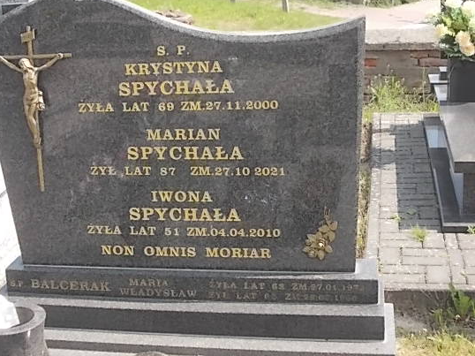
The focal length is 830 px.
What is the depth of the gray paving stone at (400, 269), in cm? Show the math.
Edge pixels: (379, 268), (419, 270)
Physical size ≈ 17.6 cm
Size in pixels = √((419 - 379)² + (270 - 268)²) = 40 px
Distance from the camera = focal length · physical size / size in pixels = 830 · 17.6 / 40 = 365.2 cm
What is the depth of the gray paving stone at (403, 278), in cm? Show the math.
Edge pixels: (381, 278), (424, 278)
Physical size ≈ 18.3 cm
Size in pixels = 424 - 381 = 43 px
Distance from the camera = focal length · physical size / size in pixels = 830 · 18.3 / 43 = 353.2 cm
